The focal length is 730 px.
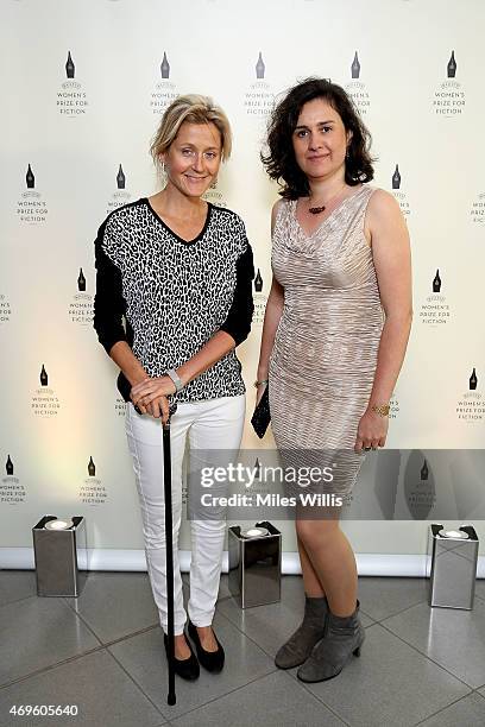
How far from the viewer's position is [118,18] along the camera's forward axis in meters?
2.27

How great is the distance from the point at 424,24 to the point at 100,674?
7.11 feet

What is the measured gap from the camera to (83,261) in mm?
2459

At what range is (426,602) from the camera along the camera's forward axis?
249cm

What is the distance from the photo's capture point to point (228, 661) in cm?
216

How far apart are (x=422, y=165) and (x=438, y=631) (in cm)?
148

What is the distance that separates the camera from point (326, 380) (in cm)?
184

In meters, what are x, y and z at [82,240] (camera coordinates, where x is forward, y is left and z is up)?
(2.44, 0.53, 0.41)

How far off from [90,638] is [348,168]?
1589mm

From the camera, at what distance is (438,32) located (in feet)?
7.43

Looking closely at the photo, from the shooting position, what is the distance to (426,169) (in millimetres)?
2357

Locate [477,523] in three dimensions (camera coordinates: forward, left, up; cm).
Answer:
(267, -85, -58)

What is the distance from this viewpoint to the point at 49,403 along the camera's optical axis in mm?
2590

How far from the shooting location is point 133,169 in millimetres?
2379

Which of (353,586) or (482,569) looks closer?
(353,586)

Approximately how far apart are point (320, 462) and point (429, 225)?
0.95m

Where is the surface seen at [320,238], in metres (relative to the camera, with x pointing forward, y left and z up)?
(1.77, -0.19, 0.30)

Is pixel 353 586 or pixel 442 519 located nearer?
pixel 353 586

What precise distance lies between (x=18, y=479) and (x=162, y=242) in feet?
4.17

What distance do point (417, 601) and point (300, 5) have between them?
6.47 feet

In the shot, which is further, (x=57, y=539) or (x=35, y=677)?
(x=57, y=539)
